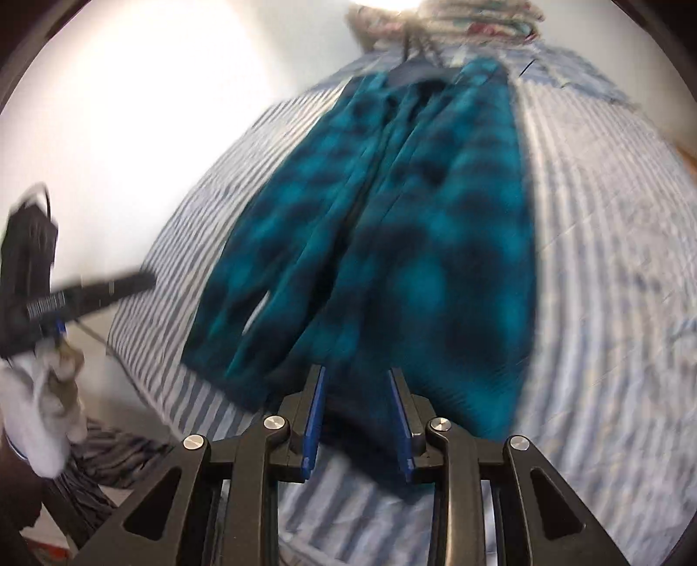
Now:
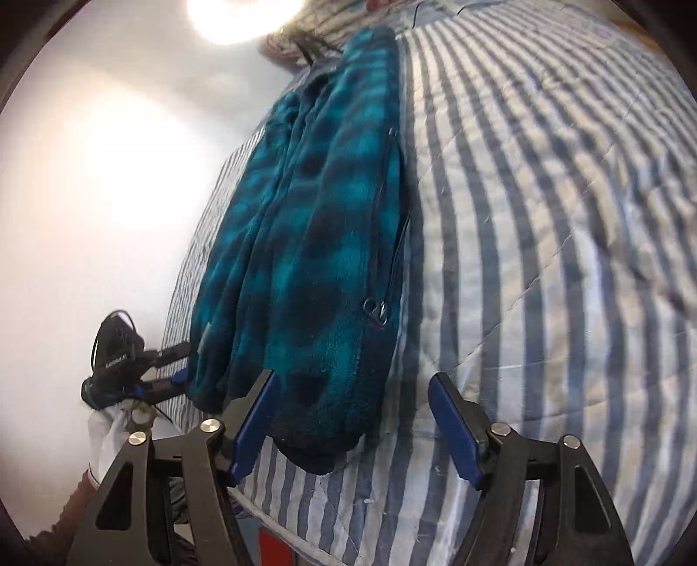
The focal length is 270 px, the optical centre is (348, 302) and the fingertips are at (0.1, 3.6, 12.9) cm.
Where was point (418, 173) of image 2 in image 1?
[539, 244]
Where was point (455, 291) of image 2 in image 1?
[556, 365]
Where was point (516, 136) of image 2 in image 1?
[616, 255]
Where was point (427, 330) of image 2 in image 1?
[526, 393]
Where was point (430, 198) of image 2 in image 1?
[549, 274]
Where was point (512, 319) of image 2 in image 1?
[588, 398]
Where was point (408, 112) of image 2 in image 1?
[528, 174]
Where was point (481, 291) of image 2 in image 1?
[575, 371]
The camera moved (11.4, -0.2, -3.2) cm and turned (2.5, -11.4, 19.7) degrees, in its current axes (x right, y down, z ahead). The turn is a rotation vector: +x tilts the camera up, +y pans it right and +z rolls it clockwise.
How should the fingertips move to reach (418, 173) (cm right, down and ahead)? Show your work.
Same point in image 1: (539, 244)
Lens distortion: too large to triangulate
Depth by eye ≈ 18.2 cm
Right of the camera ≈ 5.3 cm
Down from the camera ≈ -9.7 cm
From the fingertips = (right, down, depth) - fingertips = (5.3, -9.7, 18.2) - (0.1, 3.6, 12.9) = (5.2, -13.3, 5.3) cm
Is that point where the fingertips would close? no
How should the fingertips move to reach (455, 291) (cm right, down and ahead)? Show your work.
Same point in image 1: (556, 365)
Lens distortion: too large to triangulate
Depth by eye ≈ 13.6 cm
Right of the camera ≈ 5.7 cm
Down from the camera ≈ -0.6 cm
From the fingertips = (right, down, depth) - fingertips = (5.7, -0.6, 13.6) - (0.1, 3.6, 12.9) = (5.6, -4.2, 0.7) cm
Is that point where the fingertips would close? no
